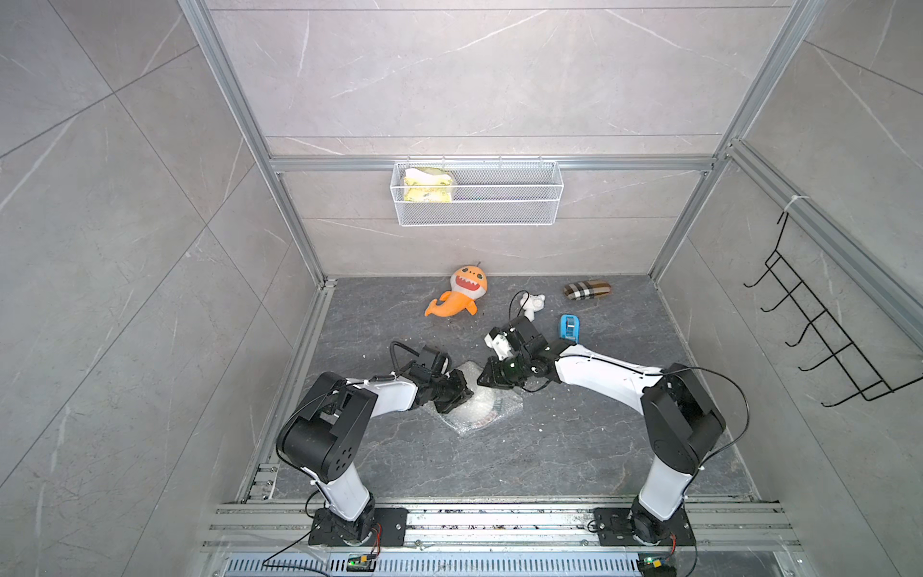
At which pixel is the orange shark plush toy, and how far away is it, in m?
(468, 283), 1.095 m
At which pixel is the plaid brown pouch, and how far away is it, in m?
(582, 289), 1.144 m
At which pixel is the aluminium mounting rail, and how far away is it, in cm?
(258, 528), 76.5 cm
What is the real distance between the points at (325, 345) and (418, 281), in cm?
37.0
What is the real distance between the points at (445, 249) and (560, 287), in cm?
41.3
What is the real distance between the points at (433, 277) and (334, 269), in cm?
35.4
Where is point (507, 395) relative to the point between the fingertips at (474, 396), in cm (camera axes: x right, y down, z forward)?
8.5, -0.6, -0.9
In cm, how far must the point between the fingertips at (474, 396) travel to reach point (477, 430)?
9.2
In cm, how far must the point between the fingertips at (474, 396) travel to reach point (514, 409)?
10.8
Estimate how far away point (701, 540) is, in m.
0.742
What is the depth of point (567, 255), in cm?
119.8
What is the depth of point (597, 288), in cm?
114.3
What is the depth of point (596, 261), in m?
1.227
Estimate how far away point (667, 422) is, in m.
0.470
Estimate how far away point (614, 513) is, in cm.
76.5
